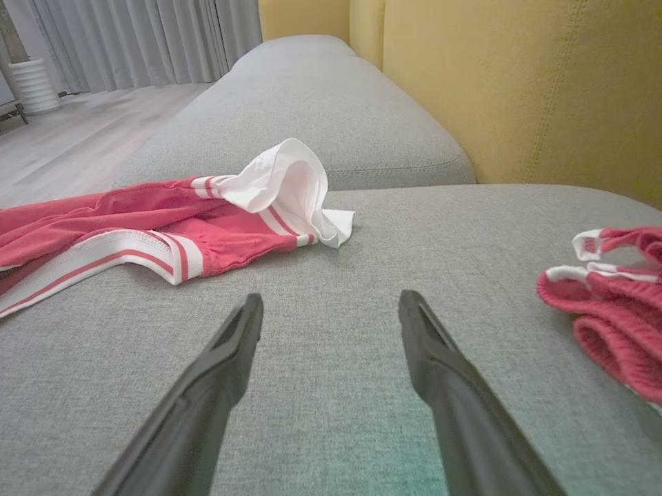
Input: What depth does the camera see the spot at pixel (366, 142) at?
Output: Approx. 50.4cm.
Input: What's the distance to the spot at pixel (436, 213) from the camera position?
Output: Approx. 28.2cm.
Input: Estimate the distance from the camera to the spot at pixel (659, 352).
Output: Approx. 11.7cm.
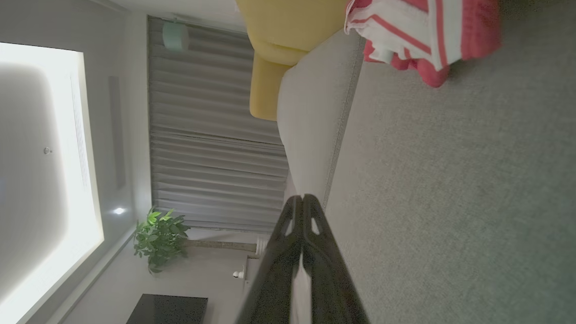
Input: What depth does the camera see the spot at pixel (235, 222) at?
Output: Approx. 411.1cm.
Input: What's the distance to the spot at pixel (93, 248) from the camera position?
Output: Approx. 300.5cm.
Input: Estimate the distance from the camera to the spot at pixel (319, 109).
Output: Approx. 63.7cm.
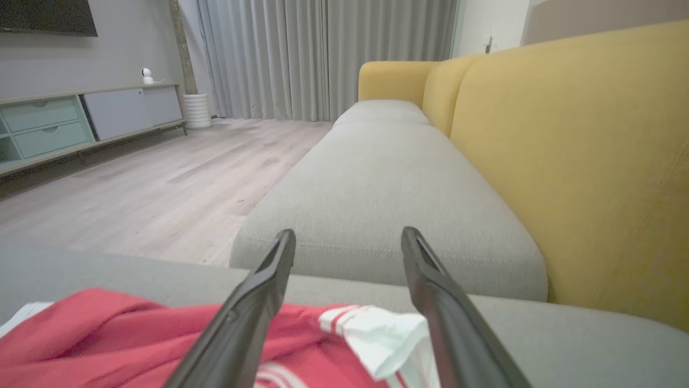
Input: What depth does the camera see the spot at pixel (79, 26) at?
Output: Approx. 180.2cm.
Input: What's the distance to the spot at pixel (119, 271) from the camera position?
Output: Approx. 32.2cm.
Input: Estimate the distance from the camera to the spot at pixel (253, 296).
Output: Approx. 7.6cm.
